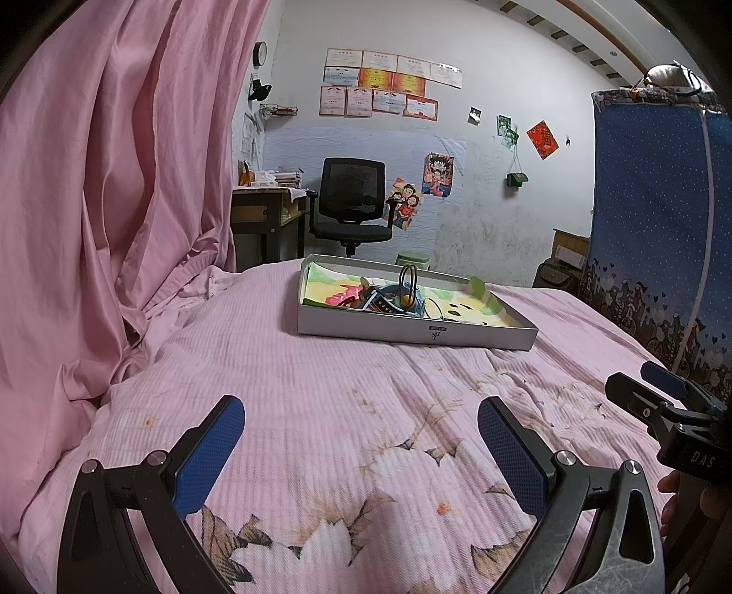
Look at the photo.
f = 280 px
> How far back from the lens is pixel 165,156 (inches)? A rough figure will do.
About 22 inches.
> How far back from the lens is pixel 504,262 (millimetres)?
About 2381 millimetres.
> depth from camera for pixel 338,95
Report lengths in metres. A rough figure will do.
About 1.68 metres.
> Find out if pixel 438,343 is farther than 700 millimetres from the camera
Nope.
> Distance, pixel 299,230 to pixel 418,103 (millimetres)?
About 1445 millimetres.
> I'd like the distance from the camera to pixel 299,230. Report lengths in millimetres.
About 2050 millimetres.
